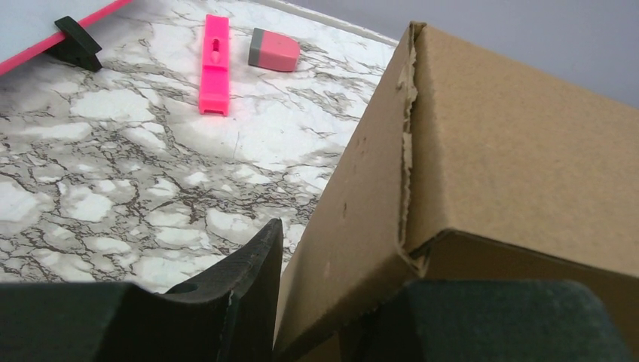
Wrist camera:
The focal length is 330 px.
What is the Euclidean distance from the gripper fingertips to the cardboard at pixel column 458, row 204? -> 112 millimetres.
